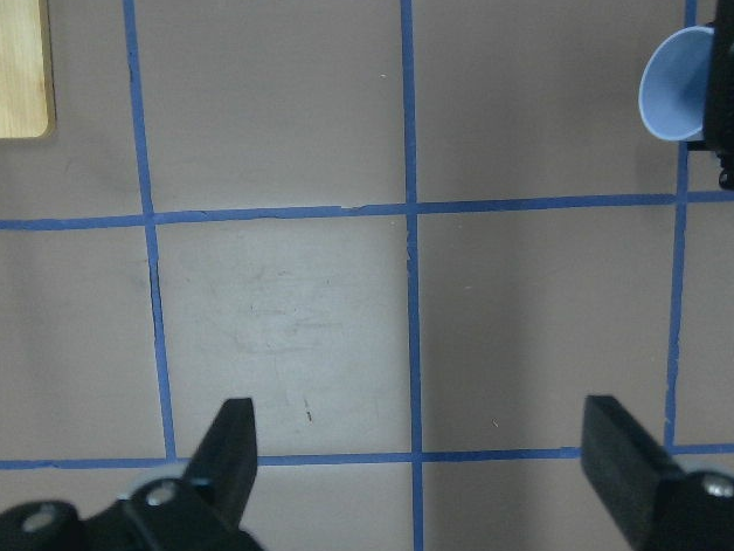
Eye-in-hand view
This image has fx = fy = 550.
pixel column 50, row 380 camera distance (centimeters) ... 54.2
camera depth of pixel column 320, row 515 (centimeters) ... 55.1
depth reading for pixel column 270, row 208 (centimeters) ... 50.7
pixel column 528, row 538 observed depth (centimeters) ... 54.4
